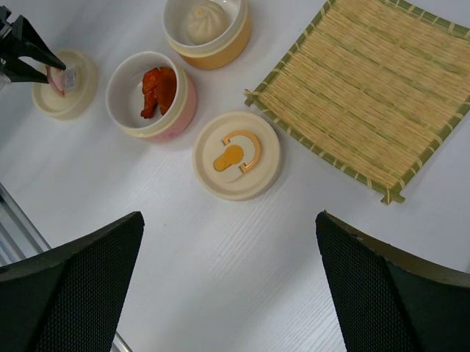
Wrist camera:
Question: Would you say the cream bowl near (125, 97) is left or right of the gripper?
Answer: Left

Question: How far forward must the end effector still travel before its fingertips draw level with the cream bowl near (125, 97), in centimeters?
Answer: Approximately 27.0 centimeters

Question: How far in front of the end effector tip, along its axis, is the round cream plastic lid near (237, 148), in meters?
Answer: Approximately 0.183 meters

